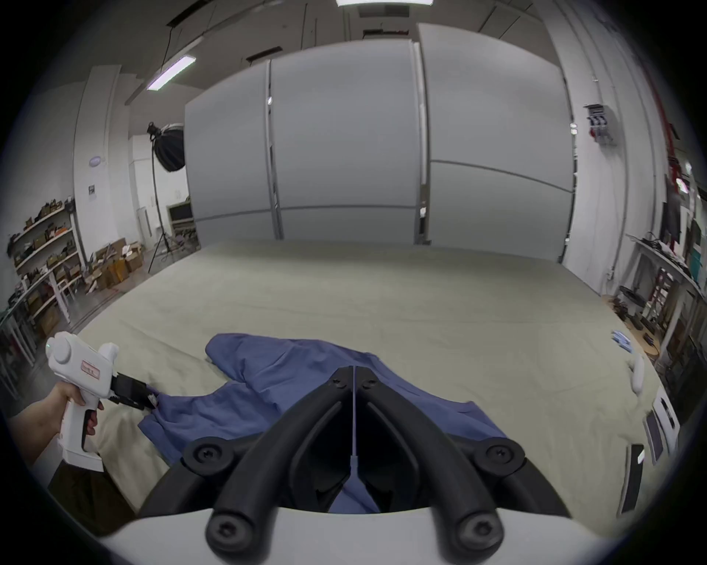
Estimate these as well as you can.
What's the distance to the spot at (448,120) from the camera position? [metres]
0.987 m
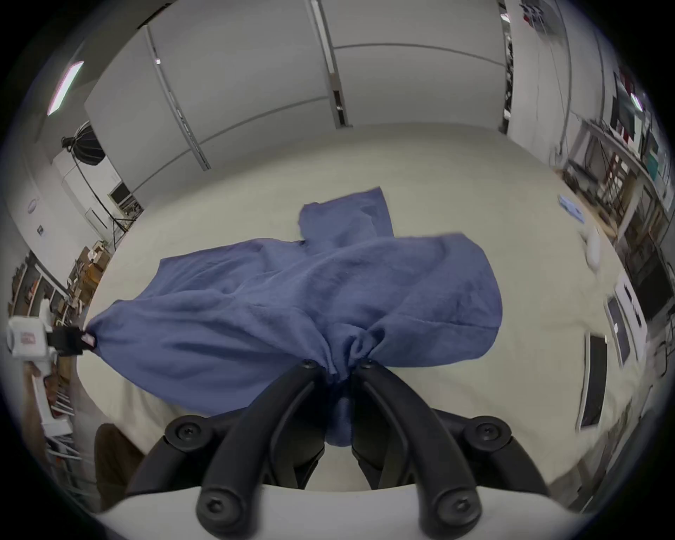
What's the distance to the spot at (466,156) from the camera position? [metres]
0.495 m
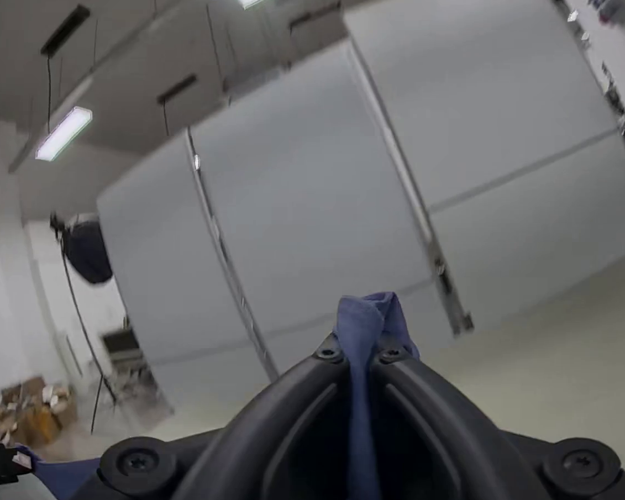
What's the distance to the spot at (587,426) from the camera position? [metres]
0.355 m
